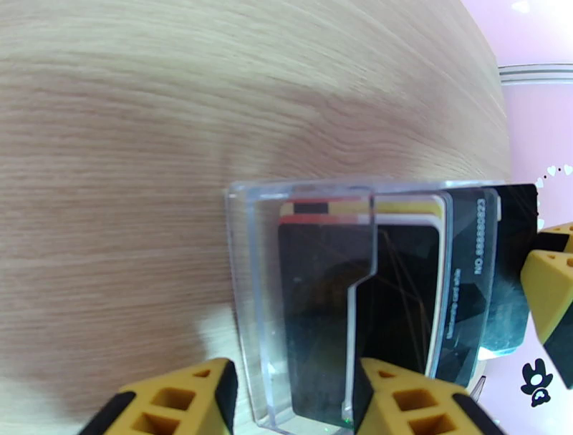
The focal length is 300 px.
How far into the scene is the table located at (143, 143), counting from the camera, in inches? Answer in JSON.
{"result_in": 3.1}

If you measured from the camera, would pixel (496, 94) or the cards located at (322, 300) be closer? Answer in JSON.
{"result": "cards located at (322, 300)"}

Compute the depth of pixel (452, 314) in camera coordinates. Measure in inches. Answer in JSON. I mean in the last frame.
{"result_in": 3.7}

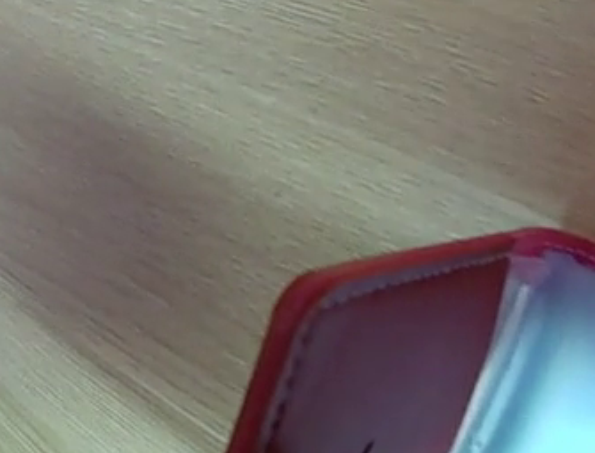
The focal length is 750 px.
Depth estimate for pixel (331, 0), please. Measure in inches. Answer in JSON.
{"result_in": 6.5}

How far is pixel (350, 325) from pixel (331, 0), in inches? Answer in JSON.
{"result_in": 3.9}

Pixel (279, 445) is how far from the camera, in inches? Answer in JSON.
{"result_in": 3.3}

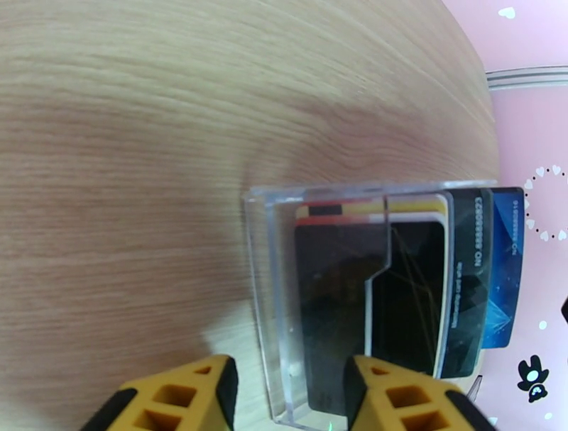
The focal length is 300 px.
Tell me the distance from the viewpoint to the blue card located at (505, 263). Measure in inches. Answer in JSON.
{"result_in": 4.5}

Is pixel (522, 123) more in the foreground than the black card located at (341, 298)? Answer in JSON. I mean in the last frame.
{"result": false}

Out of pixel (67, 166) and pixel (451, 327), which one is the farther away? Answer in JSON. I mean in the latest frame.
{"result": "pixel (451, 327)"}

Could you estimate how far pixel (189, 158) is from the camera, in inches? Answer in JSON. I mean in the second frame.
{"result_in": 7.7}

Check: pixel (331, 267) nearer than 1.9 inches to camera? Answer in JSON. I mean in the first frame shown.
{"result": false}

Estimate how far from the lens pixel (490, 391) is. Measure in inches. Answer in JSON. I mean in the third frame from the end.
{"result_in": 21.1}

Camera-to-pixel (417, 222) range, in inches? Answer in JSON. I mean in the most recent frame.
{"result_in": 3.3}

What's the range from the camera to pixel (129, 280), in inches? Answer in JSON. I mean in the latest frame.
{"result_in": 3.1}

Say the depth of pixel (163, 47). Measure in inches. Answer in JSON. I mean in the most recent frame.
{"result_in": 3.2}

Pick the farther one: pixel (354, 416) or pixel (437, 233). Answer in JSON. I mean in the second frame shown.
{"result": "pixel (437, 233)"}

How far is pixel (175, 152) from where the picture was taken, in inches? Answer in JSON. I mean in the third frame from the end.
{"result_in": 3.4}

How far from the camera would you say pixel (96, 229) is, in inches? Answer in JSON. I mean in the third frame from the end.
{"result_in": 2.8}

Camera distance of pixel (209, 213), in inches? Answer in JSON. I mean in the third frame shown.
{"result_in": 3.8}

